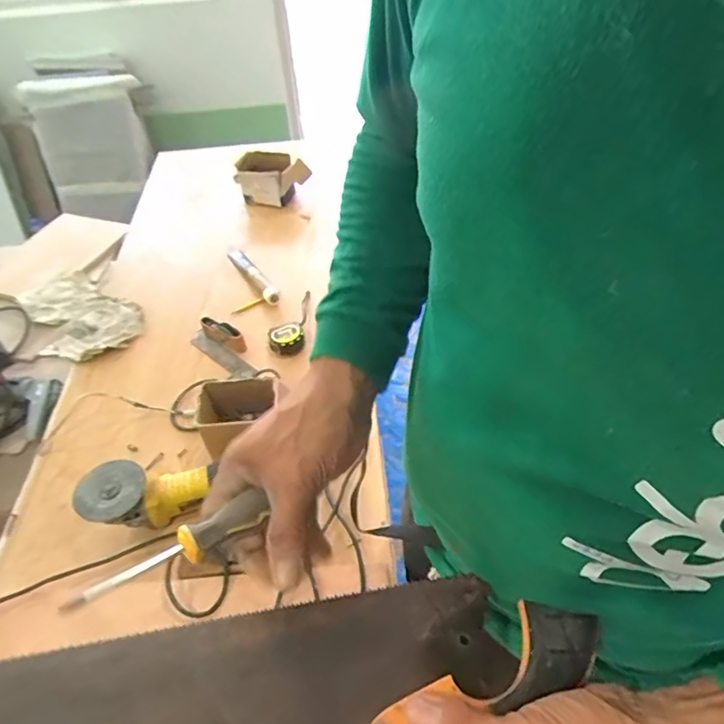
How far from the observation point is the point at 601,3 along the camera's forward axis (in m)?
0.15

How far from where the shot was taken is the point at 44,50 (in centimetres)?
149.1

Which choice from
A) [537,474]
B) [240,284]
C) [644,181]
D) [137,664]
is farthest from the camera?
[240,284]

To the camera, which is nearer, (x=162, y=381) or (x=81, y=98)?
(x=162, y=381)

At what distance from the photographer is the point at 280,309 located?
117.2 centimetres

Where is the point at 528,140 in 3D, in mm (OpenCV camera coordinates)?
(59, -79, 185)

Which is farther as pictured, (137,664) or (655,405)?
(137,664)

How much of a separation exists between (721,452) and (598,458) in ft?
0.18

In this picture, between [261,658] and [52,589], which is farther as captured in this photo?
[52,589]

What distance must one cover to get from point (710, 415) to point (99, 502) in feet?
2.50

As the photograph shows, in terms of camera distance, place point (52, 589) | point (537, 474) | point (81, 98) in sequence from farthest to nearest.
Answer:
point (81, 98), point (52, 589), point (537, 474)

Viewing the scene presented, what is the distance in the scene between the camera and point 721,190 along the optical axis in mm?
142

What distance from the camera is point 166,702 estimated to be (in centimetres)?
30.4

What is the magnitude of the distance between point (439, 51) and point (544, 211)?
9.0 centimetres

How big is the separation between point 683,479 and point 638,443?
0.02 metres

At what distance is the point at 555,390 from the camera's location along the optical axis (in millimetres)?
226

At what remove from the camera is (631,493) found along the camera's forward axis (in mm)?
224

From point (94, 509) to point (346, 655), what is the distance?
536mm

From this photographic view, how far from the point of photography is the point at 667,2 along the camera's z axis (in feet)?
0.45

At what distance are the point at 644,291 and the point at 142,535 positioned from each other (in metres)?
0.80

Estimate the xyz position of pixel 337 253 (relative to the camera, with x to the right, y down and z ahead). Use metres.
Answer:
(-0.019, -0.086, 0.410)

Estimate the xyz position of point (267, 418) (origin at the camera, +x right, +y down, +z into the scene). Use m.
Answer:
(-0.065, 0.039, 0.361)

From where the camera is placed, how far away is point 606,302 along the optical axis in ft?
0.61
